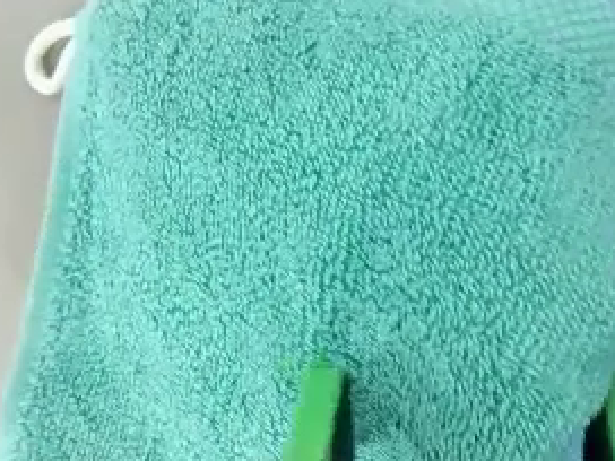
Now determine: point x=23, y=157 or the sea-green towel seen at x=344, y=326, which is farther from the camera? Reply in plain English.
Point x=23, y=157 is further.

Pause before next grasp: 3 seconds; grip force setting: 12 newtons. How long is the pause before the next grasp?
3 seconds

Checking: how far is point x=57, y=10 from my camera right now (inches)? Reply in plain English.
Approximately 9.9 inches.

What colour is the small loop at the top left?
The small loop is white.

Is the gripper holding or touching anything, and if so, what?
It seems to be touching the towel.

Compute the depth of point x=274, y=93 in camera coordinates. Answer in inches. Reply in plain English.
I'd estimate 6.3 inches.

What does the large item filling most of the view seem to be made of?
It seems to be made of looped terry cloth.

